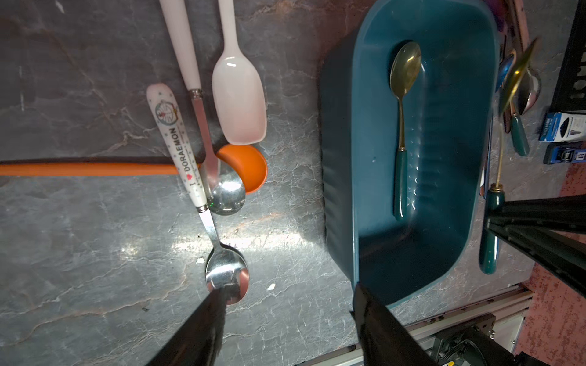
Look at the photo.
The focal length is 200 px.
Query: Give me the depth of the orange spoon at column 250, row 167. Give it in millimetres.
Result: Approx. 169 mm
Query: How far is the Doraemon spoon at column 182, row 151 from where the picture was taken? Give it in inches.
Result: Approx. 5.5 in
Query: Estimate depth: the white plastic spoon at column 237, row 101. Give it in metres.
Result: Approx. 0.155 m
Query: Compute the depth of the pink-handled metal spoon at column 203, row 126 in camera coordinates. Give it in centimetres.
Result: Approx. 15.2 cm
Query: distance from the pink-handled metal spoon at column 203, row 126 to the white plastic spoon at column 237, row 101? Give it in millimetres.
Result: Approx. 31 mm
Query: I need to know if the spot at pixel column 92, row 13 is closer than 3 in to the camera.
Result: No
